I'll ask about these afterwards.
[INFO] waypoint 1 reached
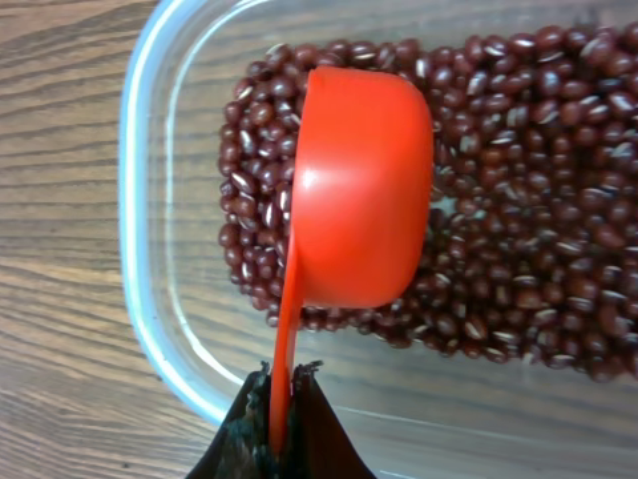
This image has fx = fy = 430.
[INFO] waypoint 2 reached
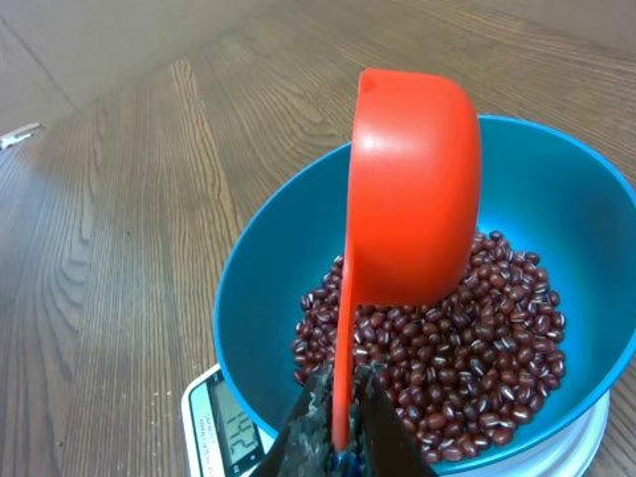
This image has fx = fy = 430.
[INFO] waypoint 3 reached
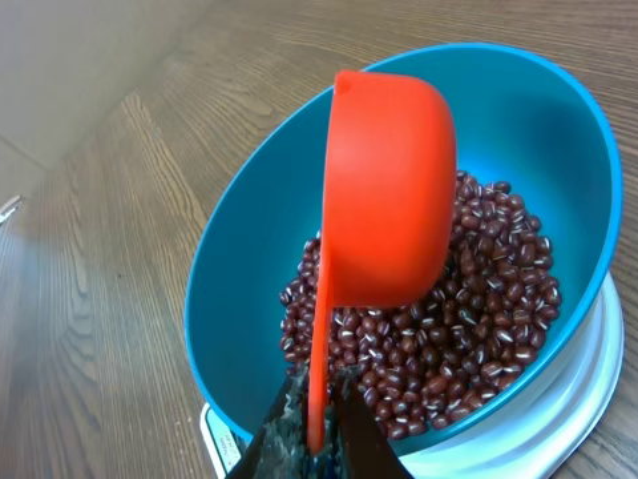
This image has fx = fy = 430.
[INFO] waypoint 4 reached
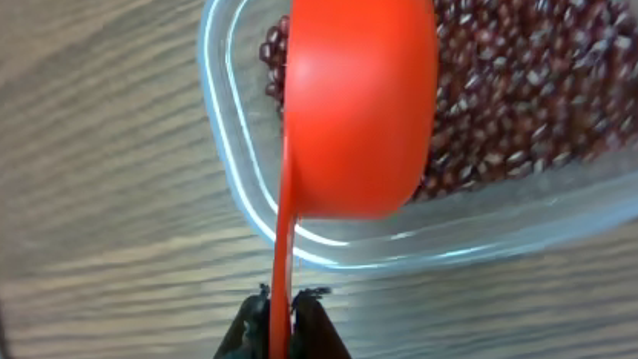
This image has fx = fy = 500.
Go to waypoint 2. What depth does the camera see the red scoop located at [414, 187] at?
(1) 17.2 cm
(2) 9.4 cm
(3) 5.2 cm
(2)
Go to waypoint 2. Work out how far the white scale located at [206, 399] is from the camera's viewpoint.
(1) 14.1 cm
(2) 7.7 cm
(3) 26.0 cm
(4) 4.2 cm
(3)
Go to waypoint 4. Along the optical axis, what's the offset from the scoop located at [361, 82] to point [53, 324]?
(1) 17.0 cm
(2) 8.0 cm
(1)
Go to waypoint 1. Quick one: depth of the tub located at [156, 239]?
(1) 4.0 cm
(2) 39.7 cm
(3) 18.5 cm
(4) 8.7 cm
(3)
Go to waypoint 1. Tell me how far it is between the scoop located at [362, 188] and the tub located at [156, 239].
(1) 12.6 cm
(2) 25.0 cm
(1)
